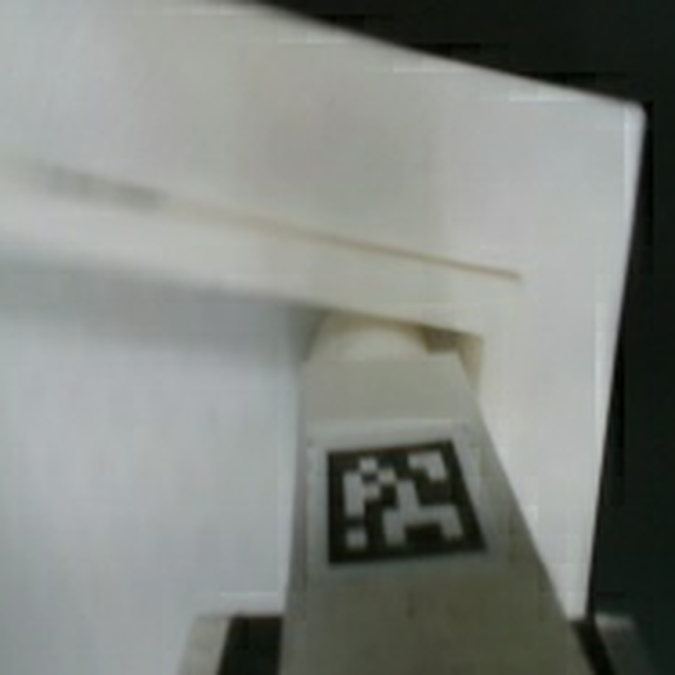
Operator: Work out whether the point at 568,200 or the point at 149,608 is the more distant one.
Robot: point at 149,608
